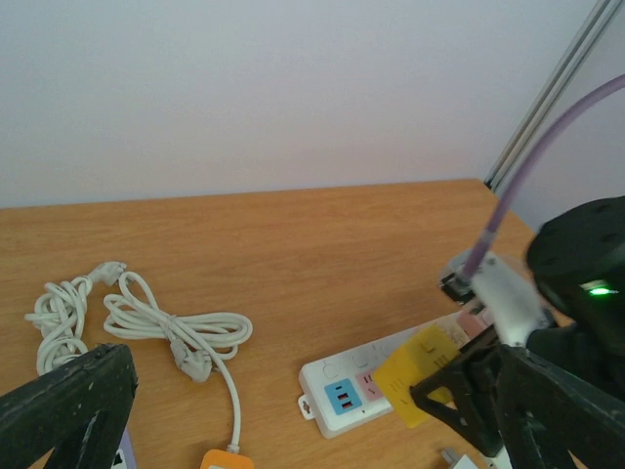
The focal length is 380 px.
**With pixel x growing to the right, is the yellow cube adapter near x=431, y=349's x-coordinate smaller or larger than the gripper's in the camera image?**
larger

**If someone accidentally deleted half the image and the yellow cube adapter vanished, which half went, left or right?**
right

